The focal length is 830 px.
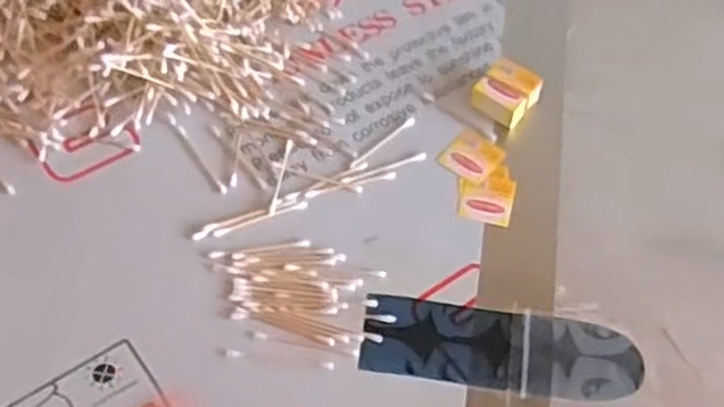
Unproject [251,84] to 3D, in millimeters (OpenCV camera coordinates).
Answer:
(-86, -92, 674)

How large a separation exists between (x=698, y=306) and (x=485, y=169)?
0.61 metres

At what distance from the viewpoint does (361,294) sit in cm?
57.5

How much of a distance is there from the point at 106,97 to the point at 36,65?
6.1cm

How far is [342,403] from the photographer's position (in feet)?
1.73

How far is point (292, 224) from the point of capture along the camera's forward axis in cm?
60.7

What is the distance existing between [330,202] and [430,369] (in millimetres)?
150

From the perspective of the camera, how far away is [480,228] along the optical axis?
24.19 inches

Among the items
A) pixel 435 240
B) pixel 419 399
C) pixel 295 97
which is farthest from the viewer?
pixel 295 97

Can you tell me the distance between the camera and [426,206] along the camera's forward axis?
0.62 meters

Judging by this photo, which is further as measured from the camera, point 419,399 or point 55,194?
point 55,194

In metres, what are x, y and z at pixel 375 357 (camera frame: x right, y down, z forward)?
(0.010, 0.104, 0.550)

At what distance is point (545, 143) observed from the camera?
660mm

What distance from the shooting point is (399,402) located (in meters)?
0.53

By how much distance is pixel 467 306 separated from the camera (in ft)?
1.90

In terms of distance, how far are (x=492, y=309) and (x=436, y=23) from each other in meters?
0.28

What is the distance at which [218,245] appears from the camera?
594 mm

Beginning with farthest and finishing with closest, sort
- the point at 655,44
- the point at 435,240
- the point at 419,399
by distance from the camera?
the point at 655,44
the point at 435,240
the point at 419,399

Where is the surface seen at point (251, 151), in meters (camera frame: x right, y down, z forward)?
(-0.083, -0.038, 0.644)

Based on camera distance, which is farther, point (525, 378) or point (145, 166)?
point (145, 166)

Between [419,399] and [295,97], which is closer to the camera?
[419,399]

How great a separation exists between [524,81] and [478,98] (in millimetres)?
40

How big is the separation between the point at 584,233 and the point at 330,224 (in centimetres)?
65.6
